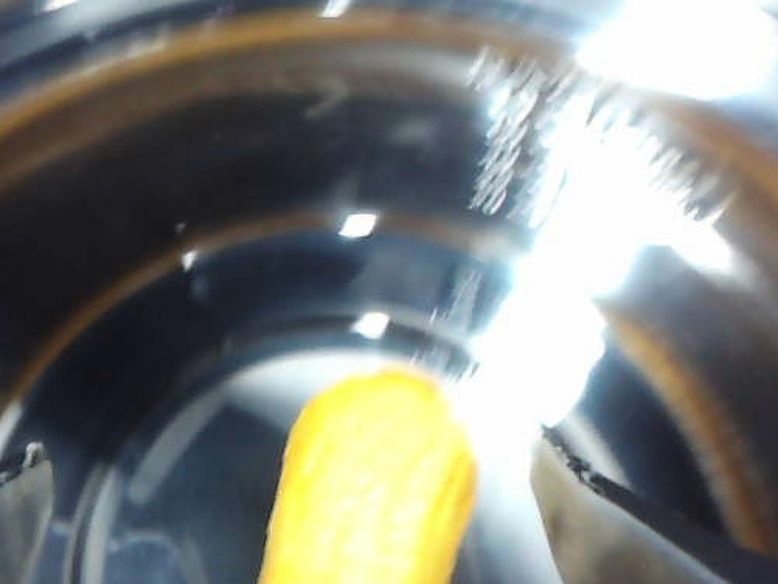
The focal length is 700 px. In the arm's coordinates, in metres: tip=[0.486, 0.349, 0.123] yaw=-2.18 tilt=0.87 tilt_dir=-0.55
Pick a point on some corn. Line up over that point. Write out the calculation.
Corn: pixel (362, 521)
Where the gripper would land: (297, 465)
Gap right in the image ≈ 0.012 m
Gap up in the image ≈ -0.011 m
Image right, in the arm's axes = (cos(yaw), sin(yaw)) = (cos(-2.18), sin(-2.18)) = (-0.572, -0.820)
Image up, in the arm's axes = (-sin(yaw), cos(yaw)) = (0.820, -0.572)
Move = gap right * image right + gap up * image up = 0.012 * (-0.572, -0.820) + (-0.011) * (0.820, -0.572) = (-0.016, -0.004) m
Goal = tip + move = (0.486, 0.349) + (-0.016, -0.004) = (0.470, 0.345) m
Length of the move = sqrt((-0.016)^2 + (-0.004)^2) = 0.016 m
Already lined up (within 0.02 m)? 0.016 < 0.02, so yes
